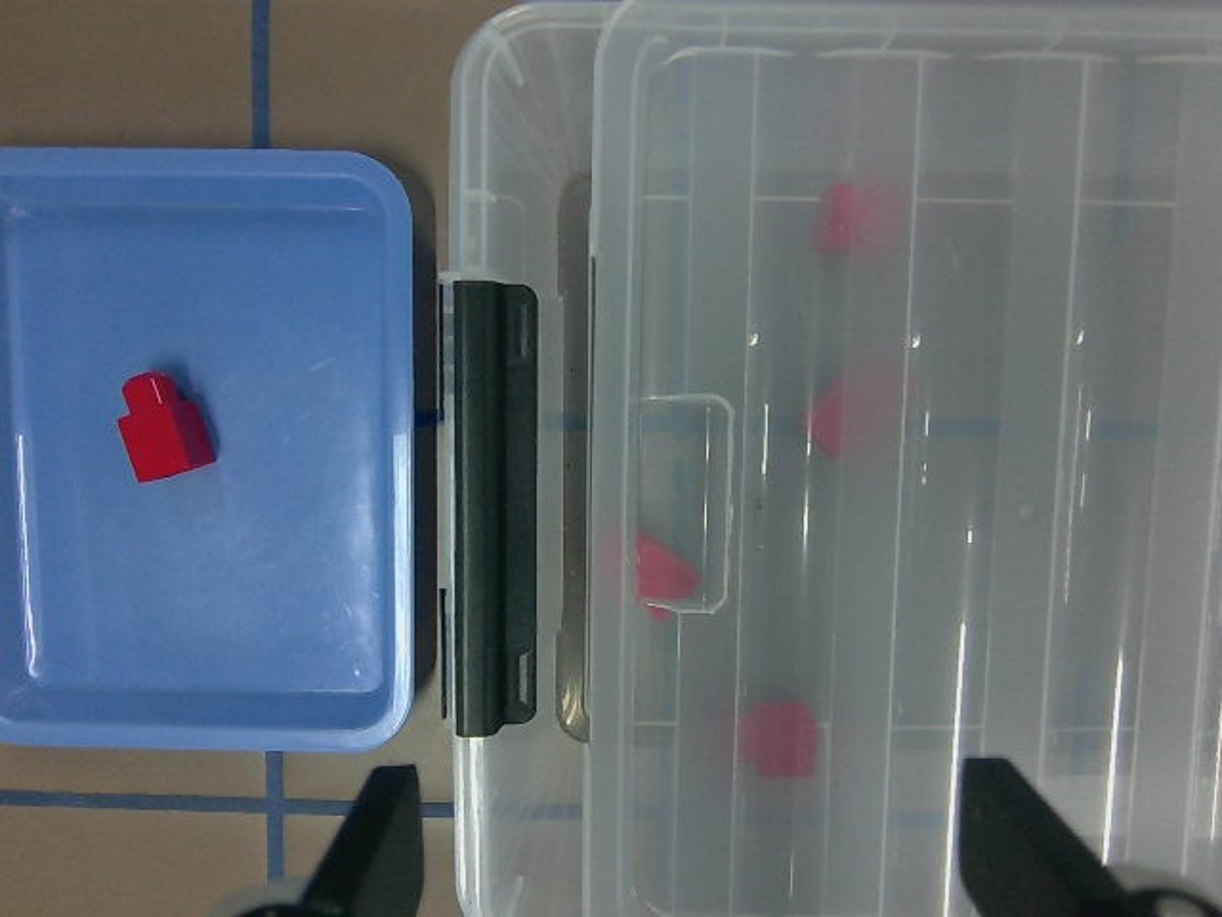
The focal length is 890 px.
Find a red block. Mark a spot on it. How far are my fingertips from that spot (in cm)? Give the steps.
Where the fingertips would meet: pixel (684, 779), depth: about 16.0 cm
Red block: pixel (167, 440), depth: about 48.7 cm
Ahead = object depth - fingertip depth = 48.7 - 16.0 = 32.7 cm
Right of the fingertips: about -25.9 cm
Down from the fingertips: about -6.9 cm
Straight-line distance = sqrt(ahead^2 + right^2 + down^2) = sqrt(32.7^2 + (-25.9)^2 + (-6.9)^2) = 42.3 cm
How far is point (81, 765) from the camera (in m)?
0.539
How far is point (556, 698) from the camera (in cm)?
52.9
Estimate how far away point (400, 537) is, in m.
0.496
